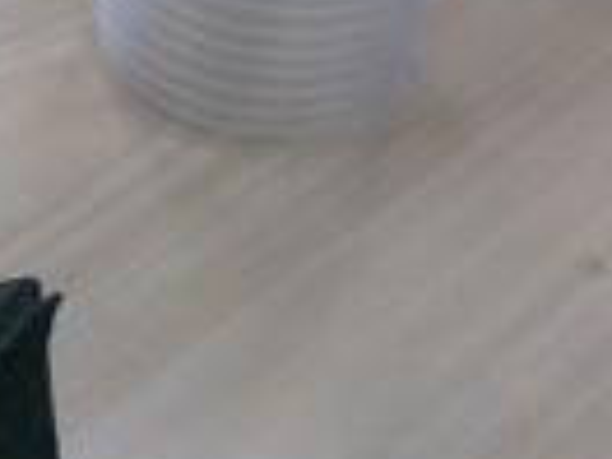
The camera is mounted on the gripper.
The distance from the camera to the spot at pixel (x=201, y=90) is 8 inches.
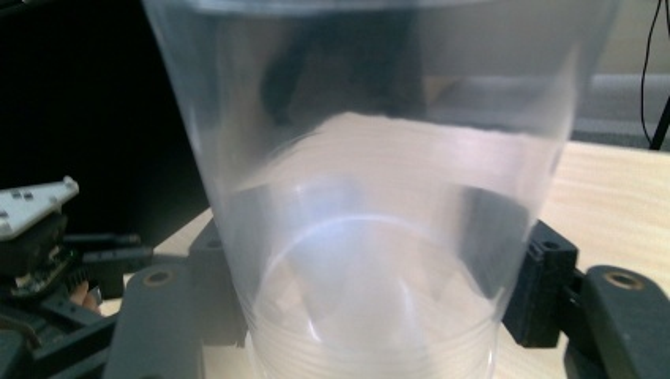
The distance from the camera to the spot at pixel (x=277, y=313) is 3 inches.
